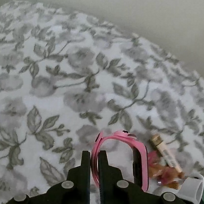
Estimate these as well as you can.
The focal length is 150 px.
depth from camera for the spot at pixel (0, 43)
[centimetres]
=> About 31.8 cm.
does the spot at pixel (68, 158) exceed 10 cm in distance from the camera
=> Yep.
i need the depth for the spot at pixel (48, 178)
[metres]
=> I'd estimate 0.189 m.
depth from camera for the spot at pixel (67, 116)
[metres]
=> Maybe 0.246 m.
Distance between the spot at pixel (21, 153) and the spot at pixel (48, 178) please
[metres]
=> My estimate is 0.058 m.
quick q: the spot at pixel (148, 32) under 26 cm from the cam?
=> Nope.
